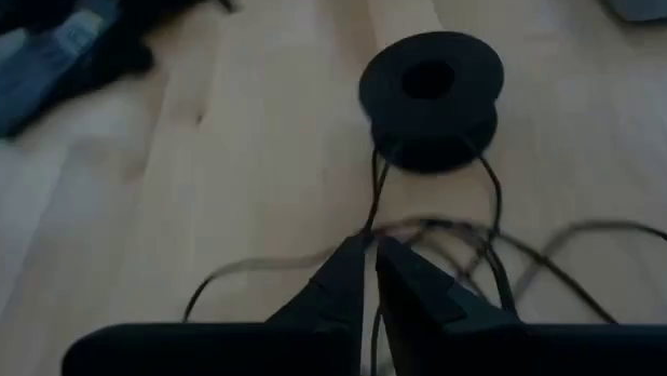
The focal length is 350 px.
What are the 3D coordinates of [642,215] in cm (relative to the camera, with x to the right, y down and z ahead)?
(12.7, 1.1, 14.1)

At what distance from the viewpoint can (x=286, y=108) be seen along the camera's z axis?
23.4 cm

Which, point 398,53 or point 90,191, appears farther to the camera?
point 90,191

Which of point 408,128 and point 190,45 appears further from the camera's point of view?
point 190,45

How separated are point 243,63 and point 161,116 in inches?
2.97

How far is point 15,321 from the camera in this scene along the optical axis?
215 mm

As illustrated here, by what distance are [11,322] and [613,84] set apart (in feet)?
1.201

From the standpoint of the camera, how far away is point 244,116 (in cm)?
24.3

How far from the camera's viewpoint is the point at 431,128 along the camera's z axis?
0.154m

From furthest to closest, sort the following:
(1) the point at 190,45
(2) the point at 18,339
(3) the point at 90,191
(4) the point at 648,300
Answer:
(1) the point at 190,45
(3) the point at 90,191
(2) the point at 18,339
(4) the point at 648,300

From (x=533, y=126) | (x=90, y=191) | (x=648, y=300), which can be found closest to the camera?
(x=648, y=300)

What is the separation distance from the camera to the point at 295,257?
0.179 meters

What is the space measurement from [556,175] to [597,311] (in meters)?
0.060

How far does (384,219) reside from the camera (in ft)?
0.571

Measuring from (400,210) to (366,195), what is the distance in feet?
0.067

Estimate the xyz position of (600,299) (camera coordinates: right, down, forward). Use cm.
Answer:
(10.2, 4.3, 13.1)

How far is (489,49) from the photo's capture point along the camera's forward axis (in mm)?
163

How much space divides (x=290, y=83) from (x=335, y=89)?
35 mm

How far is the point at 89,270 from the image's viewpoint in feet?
0.712

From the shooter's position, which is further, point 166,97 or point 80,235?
point 166,97

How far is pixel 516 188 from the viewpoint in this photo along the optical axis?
0.162 meters

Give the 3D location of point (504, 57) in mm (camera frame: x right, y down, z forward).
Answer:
(99, -75, 201)

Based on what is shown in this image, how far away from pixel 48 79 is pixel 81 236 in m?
0.181
